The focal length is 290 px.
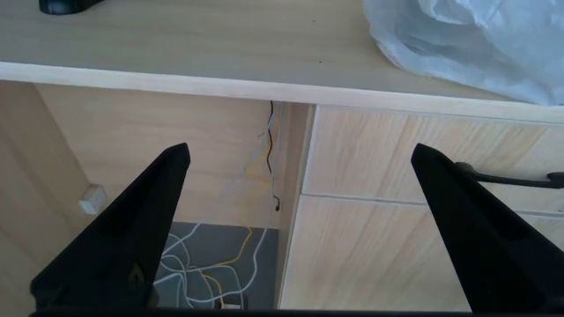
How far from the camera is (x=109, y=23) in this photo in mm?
336

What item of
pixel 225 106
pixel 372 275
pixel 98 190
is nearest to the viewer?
pixel 372 275

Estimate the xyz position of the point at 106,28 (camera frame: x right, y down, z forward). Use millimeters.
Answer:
(-200, -156, 327)

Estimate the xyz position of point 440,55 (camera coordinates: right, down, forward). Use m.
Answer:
(0.153, -0.104, 0.269)

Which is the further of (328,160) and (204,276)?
(204,276)

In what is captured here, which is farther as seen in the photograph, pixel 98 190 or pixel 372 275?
pixel 98 190

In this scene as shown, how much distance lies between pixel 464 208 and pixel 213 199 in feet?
3.380

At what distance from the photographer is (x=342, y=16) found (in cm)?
38.5

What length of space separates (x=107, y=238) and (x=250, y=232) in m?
1.096

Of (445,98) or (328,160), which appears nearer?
(445,98)

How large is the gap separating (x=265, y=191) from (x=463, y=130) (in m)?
0.800

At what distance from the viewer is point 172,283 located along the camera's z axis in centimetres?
100.8

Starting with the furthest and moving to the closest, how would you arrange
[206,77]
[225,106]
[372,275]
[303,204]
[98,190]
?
[98,190] → [225,106] → [372,275] → [303,204] → [206,77]

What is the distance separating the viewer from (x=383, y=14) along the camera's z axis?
11.91 inches

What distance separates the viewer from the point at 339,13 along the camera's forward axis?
39.0cm

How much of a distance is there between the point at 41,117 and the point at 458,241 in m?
1.024

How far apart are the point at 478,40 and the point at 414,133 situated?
3.75 inches

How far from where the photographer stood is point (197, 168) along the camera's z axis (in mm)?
970

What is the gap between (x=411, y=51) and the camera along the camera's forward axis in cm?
28.0

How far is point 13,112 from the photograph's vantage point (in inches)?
28.00

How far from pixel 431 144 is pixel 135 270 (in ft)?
0.973

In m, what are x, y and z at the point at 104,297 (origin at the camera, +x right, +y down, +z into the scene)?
(-0.038, 0.029, 0.062)

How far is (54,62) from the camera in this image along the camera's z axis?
262 millimetres
